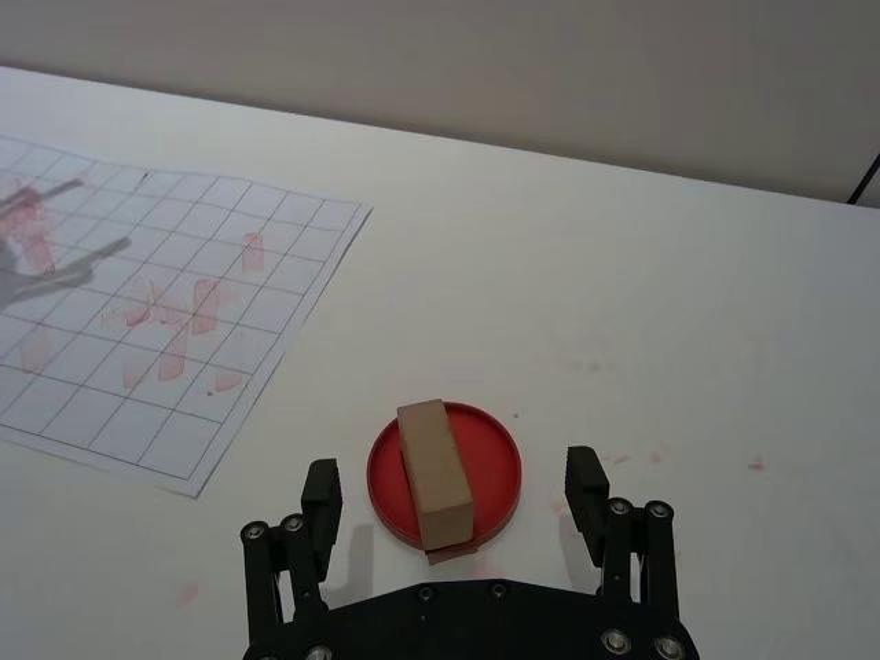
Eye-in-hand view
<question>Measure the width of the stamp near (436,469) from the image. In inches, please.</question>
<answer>about 0.8 in</answer>
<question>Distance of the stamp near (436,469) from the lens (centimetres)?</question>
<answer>about 19.7 cm</answer>
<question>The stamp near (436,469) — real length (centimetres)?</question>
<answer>about 5.4 cm</answer>
